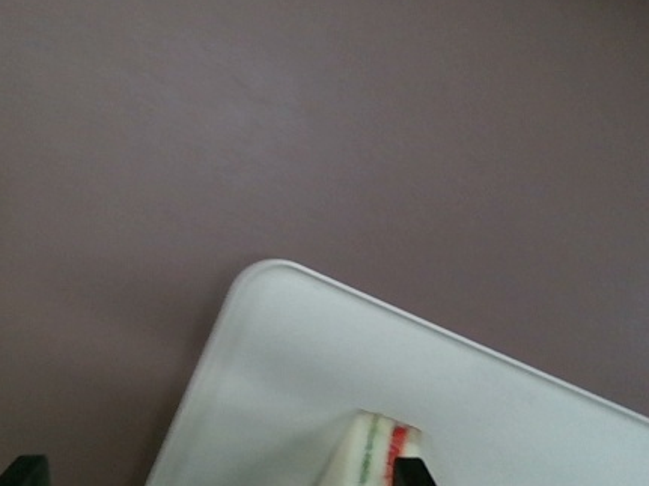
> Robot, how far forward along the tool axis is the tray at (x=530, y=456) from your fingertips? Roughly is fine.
Roughly 24 centimeters ahead of the tips.
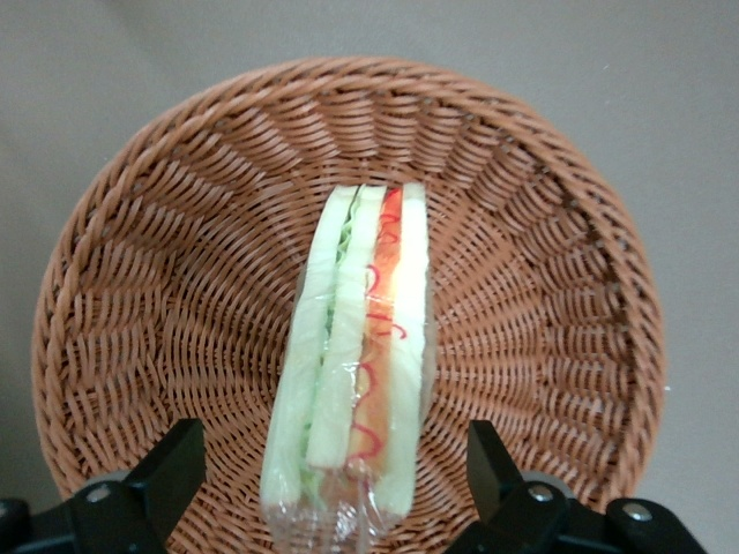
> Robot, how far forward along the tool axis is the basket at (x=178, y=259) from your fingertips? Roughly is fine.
Roughly 9 centimeters ahead of the tips.
